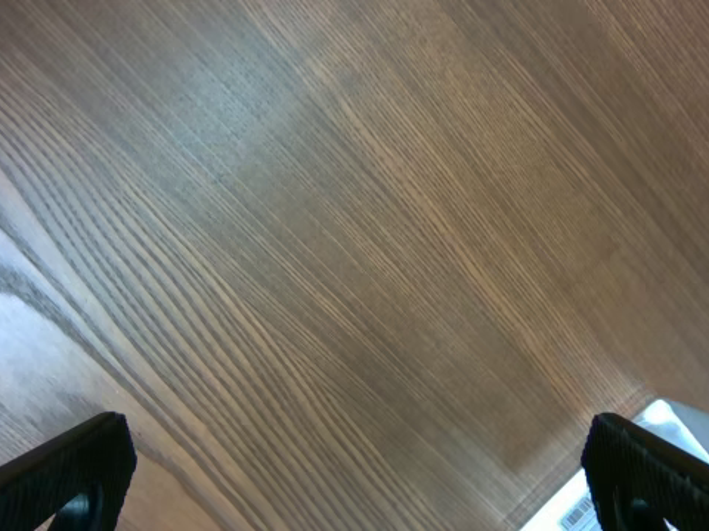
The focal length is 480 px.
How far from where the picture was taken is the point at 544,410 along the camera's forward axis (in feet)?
1.11

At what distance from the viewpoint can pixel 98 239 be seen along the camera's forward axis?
0.29m

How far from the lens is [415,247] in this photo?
1.037 ft

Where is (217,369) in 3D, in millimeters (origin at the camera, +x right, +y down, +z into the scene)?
(-87, 66, 306)

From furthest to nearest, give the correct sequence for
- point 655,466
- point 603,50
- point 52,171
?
1. point 603,50
2. point 52,171
3. point 655,466

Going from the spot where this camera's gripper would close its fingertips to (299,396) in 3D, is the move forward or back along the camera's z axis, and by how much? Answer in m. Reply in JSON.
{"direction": "forward", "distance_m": 0.219}

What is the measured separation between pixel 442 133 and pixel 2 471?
290mm

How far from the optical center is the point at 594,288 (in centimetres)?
33.5

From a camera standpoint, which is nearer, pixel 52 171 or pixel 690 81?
pixel 52 171

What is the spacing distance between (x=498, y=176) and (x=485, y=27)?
9.7 centimetres

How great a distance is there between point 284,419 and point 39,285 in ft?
0.56

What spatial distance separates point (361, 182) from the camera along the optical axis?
12.13 inches

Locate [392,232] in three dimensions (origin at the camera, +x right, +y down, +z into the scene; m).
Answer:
(0.025, -0.022, 0.313)

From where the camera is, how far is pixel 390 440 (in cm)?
32.5

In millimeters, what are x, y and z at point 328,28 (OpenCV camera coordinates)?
(-16, -147, 298)

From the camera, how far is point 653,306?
0.34 metres

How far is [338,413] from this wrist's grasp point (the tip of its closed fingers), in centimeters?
23.3

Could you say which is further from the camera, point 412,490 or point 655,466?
point 412,490

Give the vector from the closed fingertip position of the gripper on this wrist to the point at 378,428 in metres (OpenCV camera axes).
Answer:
(0.016, 0.076, 0.228)

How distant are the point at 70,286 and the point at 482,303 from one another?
0.857ft

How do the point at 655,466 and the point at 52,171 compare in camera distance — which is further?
the point at 52,171

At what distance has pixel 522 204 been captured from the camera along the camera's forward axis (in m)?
0.32

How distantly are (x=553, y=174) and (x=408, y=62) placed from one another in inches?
4.85

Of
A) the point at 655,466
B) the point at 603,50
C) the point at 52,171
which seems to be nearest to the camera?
the point at 655,466

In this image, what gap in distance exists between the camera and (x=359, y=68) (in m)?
0.30

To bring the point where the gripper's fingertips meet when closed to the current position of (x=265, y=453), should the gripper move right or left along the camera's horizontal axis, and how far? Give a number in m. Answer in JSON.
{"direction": "left", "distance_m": 0.059}

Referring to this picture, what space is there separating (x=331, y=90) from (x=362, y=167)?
2.02 inches
